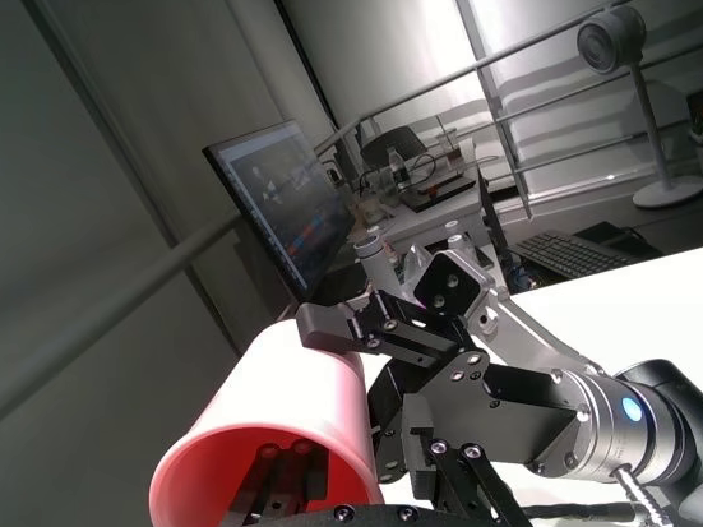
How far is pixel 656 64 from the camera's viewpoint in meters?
2.532

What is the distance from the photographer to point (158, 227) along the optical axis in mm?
1345

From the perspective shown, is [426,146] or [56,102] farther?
[426,146]

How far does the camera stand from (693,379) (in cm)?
45.4

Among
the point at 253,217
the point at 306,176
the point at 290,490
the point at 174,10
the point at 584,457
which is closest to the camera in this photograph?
the point at 290,490

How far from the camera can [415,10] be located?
9.339ft

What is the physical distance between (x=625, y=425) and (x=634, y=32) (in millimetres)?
2582

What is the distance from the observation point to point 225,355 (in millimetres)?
1386

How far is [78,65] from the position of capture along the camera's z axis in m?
1.278

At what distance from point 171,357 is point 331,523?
117.3 cm

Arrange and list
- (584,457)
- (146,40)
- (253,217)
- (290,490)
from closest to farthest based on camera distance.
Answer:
(290,490) → (584,457) → (253,217) → (146,40)

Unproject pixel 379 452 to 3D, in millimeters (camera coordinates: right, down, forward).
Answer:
(13, 87, 228)

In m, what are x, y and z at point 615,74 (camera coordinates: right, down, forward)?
(1.408, -1.007, 2.701)

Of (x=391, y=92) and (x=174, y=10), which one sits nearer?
(x=174, y=10)

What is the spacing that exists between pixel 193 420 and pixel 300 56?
102.48 inches

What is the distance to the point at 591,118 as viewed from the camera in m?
2.851

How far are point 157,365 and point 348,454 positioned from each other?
1110mm

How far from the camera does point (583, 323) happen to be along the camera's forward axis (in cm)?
60.6

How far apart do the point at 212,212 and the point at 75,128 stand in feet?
1.694

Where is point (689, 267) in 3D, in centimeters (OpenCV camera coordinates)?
(41.2, 0.5, 61.4)

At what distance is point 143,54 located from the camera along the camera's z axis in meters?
1.589

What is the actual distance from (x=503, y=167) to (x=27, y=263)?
2744 mm

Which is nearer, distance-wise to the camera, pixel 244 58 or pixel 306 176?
pixel 306 176
